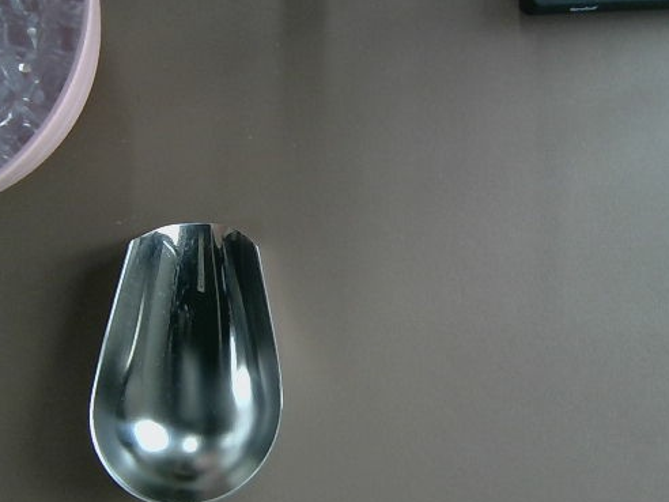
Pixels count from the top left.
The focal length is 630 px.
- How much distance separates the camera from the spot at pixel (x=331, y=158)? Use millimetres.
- ~368 millimetres
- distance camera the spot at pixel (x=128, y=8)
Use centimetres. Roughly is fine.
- ~36 centimetres
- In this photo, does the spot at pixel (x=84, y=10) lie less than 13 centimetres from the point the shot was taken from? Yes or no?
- No
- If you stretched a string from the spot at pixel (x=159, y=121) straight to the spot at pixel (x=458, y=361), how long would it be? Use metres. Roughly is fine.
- ~0.22 metres
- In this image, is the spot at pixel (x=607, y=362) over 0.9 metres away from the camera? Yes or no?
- No
